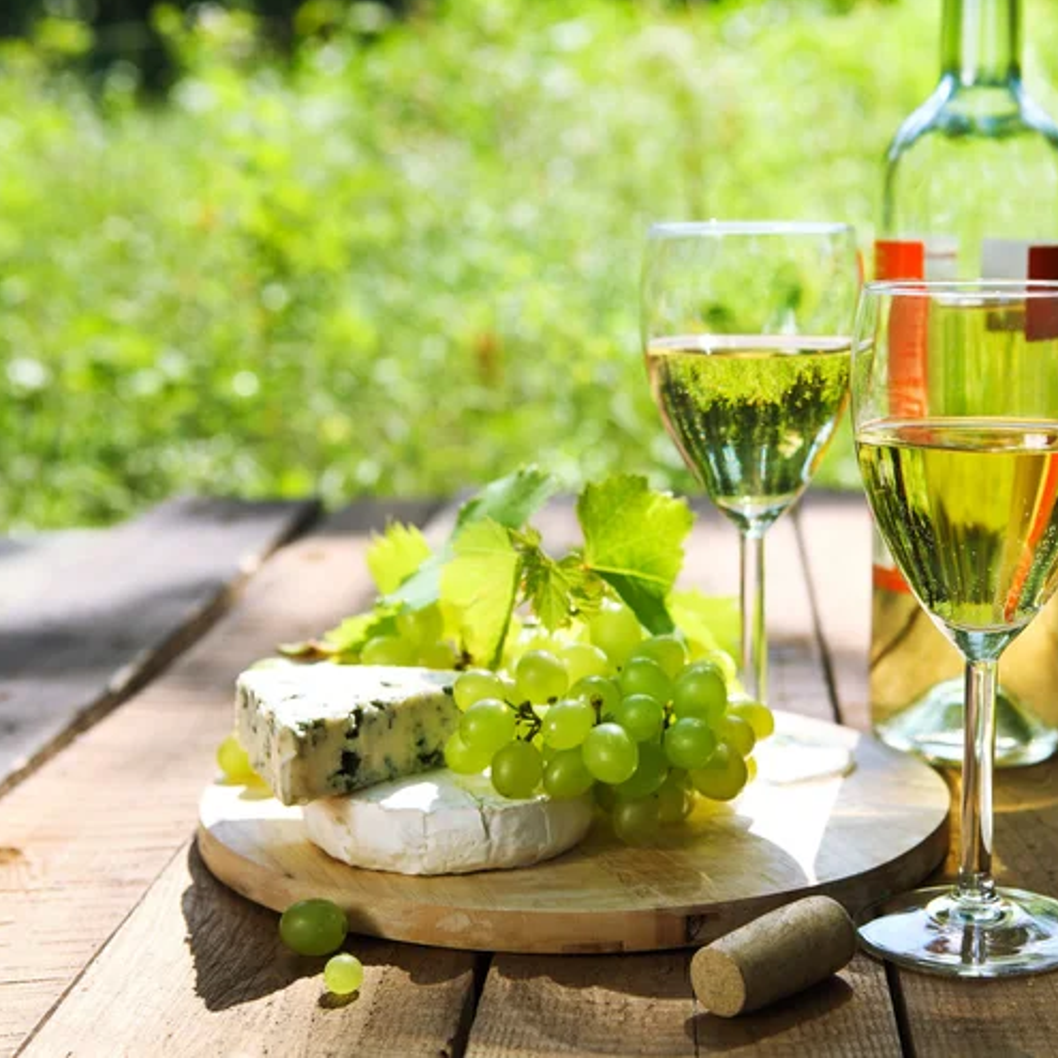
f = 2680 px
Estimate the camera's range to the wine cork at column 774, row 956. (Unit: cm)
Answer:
66.1 centimetres
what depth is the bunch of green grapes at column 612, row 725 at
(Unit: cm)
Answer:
73.5 centimetres
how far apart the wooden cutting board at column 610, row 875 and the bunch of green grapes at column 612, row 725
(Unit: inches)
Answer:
1.6 inches
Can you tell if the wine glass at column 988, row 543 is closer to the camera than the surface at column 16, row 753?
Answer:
yes
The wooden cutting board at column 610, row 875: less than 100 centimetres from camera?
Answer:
yes
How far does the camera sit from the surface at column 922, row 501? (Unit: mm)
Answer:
683 millimetres
